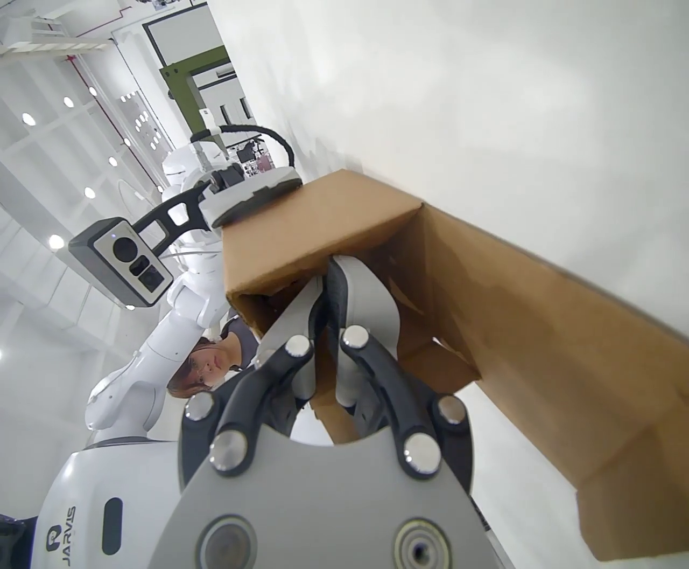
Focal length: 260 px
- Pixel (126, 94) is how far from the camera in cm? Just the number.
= 562.8
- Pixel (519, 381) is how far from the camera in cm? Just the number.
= 8.9
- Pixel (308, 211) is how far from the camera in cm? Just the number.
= 13.5
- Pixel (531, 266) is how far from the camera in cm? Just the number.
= 6.3
